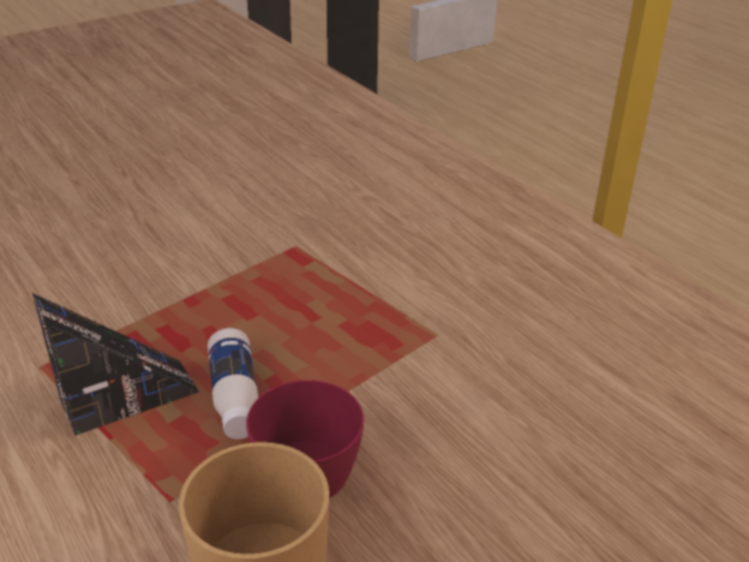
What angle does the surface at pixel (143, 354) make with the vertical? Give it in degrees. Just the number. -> 43
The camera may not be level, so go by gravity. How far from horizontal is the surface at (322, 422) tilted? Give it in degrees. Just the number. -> 76
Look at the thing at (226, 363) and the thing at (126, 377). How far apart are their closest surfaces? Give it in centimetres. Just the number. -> 2.0
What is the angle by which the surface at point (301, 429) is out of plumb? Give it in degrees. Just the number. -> 16
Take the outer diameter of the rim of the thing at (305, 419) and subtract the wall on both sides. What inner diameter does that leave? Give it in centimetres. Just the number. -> 10.1
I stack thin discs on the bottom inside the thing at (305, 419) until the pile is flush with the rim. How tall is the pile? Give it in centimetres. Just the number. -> 6.5
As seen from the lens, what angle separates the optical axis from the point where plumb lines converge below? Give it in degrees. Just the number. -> 55
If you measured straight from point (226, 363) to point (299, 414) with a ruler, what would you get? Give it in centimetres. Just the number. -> 9.8
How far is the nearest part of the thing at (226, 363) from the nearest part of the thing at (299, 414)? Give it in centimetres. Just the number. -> 1.8
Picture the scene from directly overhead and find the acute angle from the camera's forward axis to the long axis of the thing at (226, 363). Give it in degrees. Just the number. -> 13
